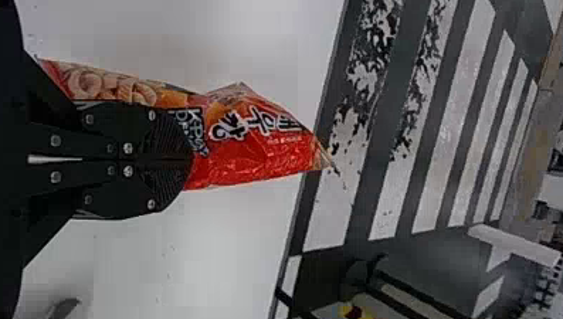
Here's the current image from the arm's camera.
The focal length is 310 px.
### What's the z-distance of point column 385, row 240 from the camera?
8.1 feet

### Between point column 444, row 152 and point column 477, row 277, which is further from where the shot was taken?
Point column 477, row 277

### Compute the depth of point column 485, row 309 in camera coordinates.
20.4 feet

